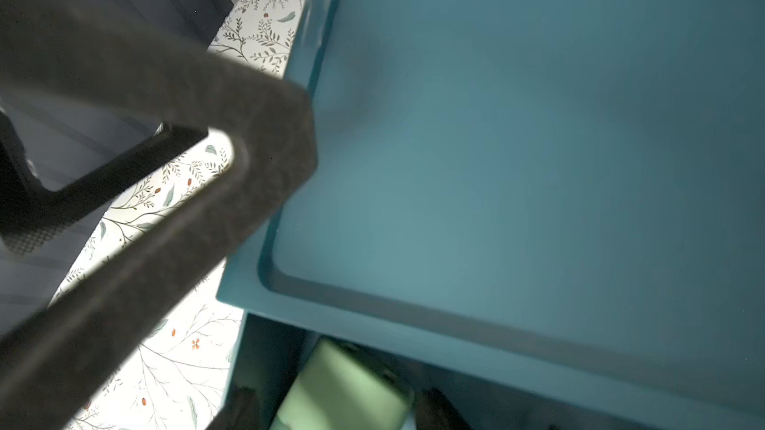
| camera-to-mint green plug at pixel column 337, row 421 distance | 4 in. |
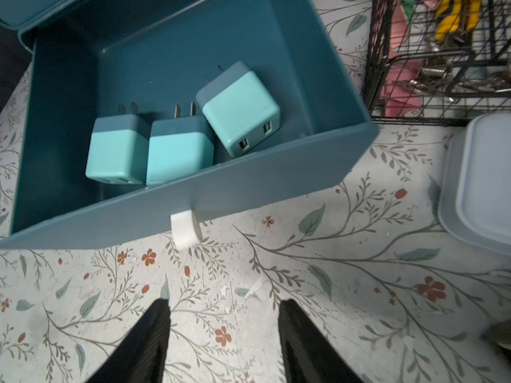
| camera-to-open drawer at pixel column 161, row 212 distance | 5 in. |
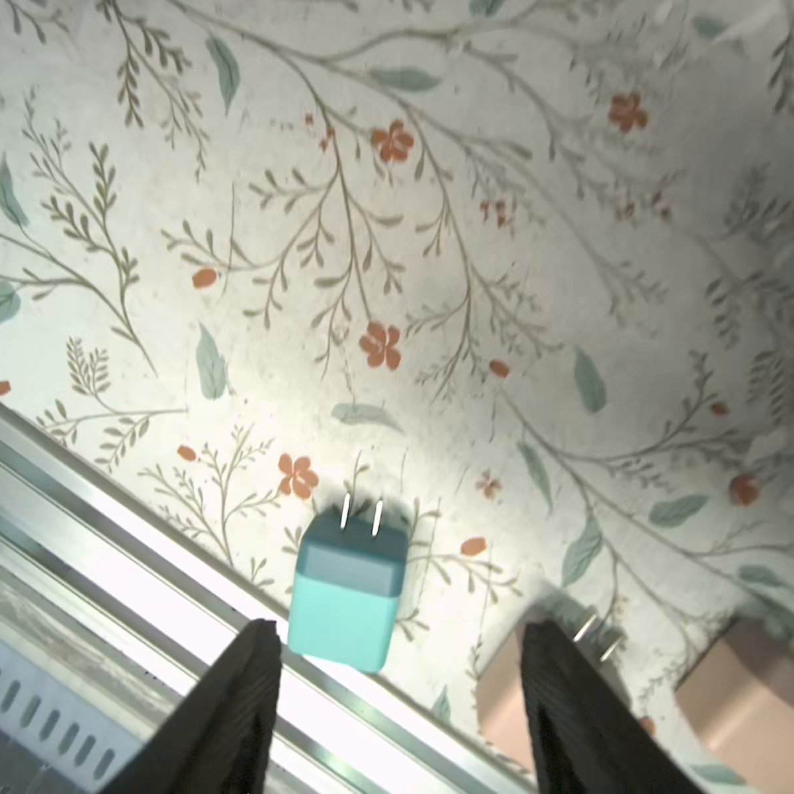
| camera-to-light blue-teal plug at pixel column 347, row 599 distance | 7 in. |
